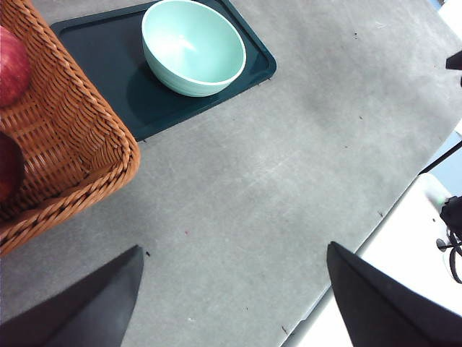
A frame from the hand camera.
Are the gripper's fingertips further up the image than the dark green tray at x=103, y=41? No.
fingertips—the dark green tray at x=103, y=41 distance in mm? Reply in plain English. About 357 millimetres from the dark green tray.
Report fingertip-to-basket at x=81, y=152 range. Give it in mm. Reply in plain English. Roughly 244 millimetres.
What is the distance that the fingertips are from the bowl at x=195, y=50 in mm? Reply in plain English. It measures 364 millimetres.
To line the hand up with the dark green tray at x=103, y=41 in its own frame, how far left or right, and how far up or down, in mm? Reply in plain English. Move the gripper 157 millimetres left and 81 millimetres up.
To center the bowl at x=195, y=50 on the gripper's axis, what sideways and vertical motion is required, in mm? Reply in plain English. To line the gripper up with the bowl at x=195, y=50 in its own frame, it should move 55 millimetres left and 72 millimetres up.
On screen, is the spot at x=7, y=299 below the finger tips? Yes.
